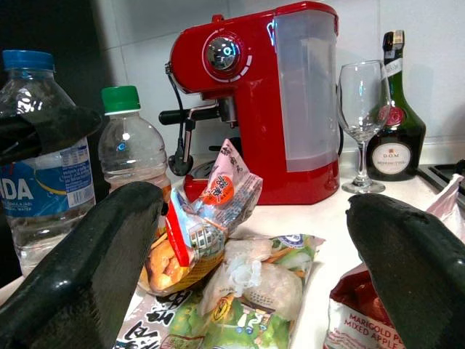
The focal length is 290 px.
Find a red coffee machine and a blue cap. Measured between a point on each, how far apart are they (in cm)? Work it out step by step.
Red coffee machine: pixel (265, 65), depth ≈ 40.6 cm
Blue cap: pixel (15, 58), depth ≈ 20.3 cm
Gap in the image plane ≈ 20.8 cm
Depth gap = 40.6 - 20.3 = 20.3 cm
Distance = √(gap in the image plane² + depth gap²) = √(20.8² + 20.3²) = 29.1 cm
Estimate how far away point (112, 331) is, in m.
0.07
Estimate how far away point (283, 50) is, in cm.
39.7
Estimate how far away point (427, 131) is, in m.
0.54
